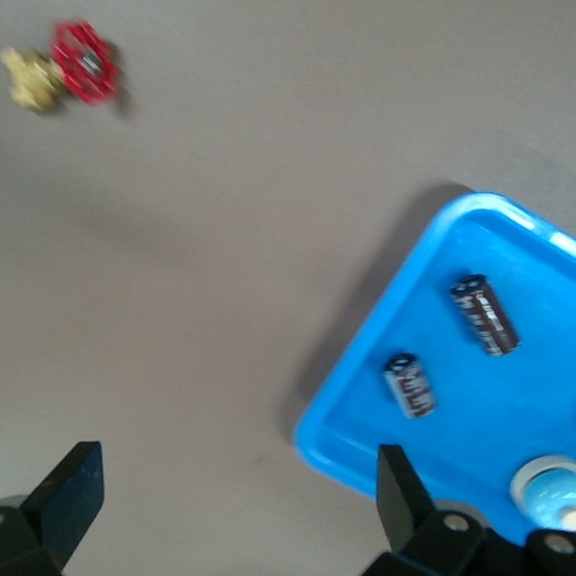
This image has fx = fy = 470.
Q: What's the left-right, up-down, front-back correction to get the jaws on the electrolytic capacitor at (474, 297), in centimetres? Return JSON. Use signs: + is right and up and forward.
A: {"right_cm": 16.3, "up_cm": 4.3, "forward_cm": 18.6}
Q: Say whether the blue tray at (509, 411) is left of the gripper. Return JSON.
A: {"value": false}
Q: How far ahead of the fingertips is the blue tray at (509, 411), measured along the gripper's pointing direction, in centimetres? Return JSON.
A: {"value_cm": 23.6}
